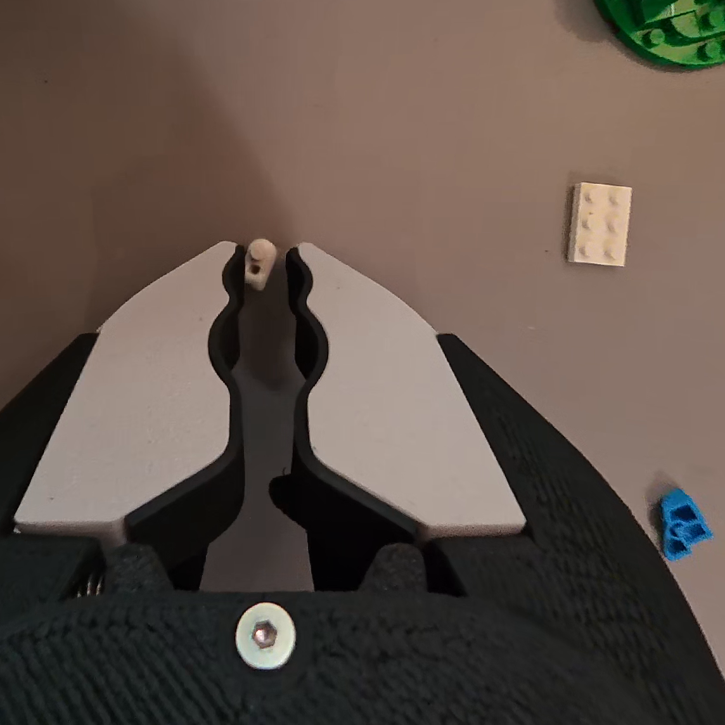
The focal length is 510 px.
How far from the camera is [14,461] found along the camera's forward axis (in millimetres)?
67

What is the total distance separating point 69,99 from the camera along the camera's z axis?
0.12 m

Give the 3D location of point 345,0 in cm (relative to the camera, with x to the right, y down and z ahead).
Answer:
(-0.5, -10.7, 13.7)

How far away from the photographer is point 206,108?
0.13 metres

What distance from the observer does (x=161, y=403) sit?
0.257 feet

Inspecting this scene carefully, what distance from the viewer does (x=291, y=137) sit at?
0.14m

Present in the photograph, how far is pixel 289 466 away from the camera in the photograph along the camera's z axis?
6.18 inches

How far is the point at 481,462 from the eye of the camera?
79mm

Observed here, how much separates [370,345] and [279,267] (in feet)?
0.20

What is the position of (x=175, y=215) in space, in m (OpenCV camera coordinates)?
(-0.054, -0.043, 0.136)

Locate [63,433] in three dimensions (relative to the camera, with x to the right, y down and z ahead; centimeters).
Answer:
(-4.5, 1.0, 7.1)

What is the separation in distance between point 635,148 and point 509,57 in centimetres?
4.8

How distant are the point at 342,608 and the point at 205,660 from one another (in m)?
0.01

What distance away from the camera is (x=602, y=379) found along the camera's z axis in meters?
0.18

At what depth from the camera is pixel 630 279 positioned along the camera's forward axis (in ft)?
0.57
